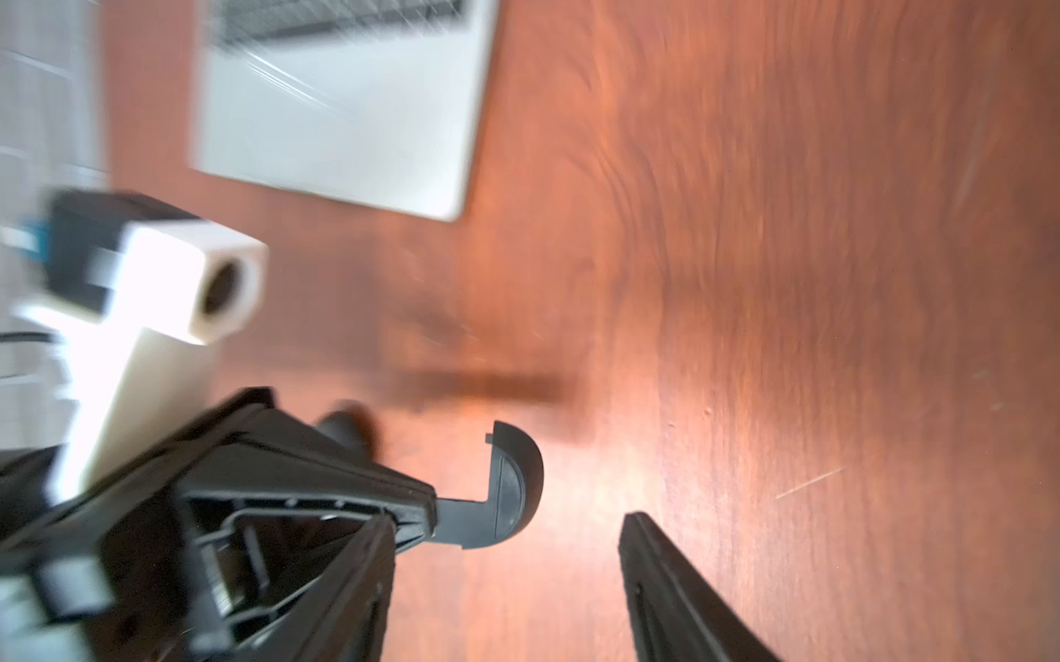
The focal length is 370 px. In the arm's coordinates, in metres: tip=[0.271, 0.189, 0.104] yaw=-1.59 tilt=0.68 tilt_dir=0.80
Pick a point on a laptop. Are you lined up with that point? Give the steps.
Laptop: pixel (340, 88)
Where the gripper would land if lowered vertically: (619, 439)
Offset right in the image ≈ -0.191 m
Offset up in the image ≈ 0.201 m
Image right, in the arm's axes = (cos(yaw), sin(yaw)) = (cos(-1.59), sin(-1.59)) = (-0.019, -1.000)
Image up, in the arm's axes = (-sin(yaw), cos(yaw)) = (1.000, -0.019)
Move = offset right · image right + offset up · image up = -0.191 · (-0.019, -1.000) + 0.201 · (1.000, -0.019) = (0.205, 0.187) m
New position = tip + move = (0.271, 0.189) + (0.205, 0.187) = (0.476, 0.376) m
Distance to move = √(0.205² + 0.187²) = 0.277 m
Lined up (within 0.02 m)? 0.277 ≥ 0.02, so no
